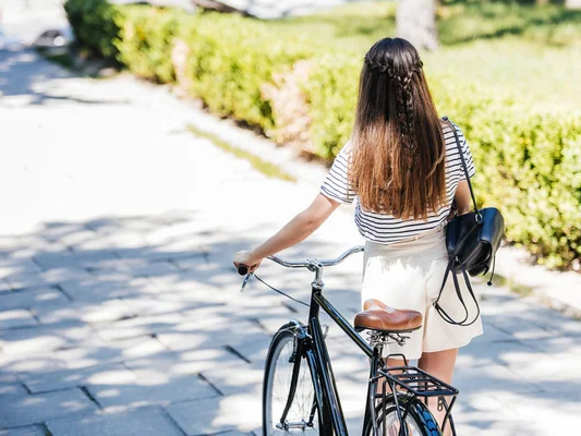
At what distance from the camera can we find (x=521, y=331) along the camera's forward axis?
32.0 feet

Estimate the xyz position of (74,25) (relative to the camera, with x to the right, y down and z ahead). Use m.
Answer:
(-4.80, -4.28, 33.91)

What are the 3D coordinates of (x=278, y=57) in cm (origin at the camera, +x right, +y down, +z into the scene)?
(-14, -194, 1837)

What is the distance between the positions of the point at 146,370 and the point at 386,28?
2333 cm

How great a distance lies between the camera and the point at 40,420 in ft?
25.7

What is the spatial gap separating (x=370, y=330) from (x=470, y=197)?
1.00 m

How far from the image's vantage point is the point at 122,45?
28.2m

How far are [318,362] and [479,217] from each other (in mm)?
890

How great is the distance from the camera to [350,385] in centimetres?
853

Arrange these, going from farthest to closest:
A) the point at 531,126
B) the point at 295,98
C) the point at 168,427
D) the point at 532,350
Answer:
the point at 295,98, the point at 531,126, the point at 532,350, the point at 168,427

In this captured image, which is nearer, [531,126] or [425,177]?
[425,177]

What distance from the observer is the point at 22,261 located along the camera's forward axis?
1214cm

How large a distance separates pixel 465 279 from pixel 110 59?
1048 inches

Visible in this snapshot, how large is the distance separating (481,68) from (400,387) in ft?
59.2

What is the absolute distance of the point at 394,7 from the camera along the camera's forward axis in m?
36.4

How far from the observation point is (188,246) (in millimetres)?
12681

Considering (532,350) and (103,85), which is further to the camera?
(103,85)

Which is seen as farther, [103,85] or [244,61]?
[103,85]

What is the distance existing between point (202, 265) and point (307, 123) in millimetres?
5476

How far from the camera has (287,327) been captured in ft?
20.3

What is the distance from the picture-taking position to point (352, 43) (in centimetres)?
2845

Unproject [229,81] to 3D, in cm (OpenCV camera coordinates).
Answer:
(-83, -187, 2084)

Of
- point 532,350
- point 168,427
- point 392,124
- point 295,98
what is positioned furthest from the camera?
point 295,98
